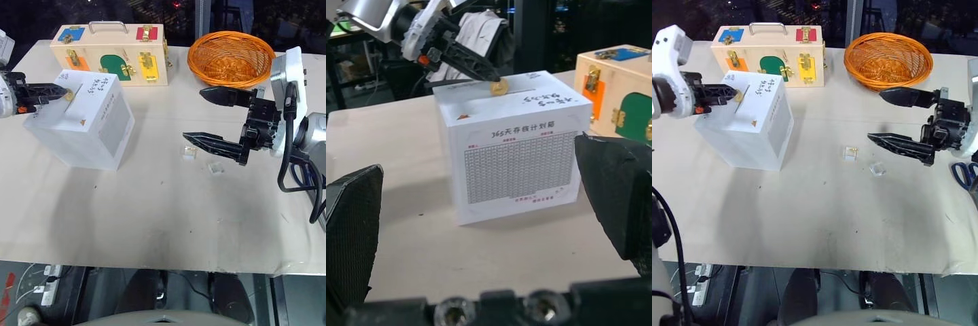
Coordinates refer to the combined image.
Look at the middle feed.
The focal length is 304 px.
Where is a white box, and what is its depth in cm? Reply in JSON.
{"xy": [510, 144], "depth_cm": 33.5}
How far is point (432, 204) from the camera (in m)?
0.42
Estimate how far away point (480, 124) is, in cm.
32.2
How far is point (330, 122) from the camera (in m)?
0.63
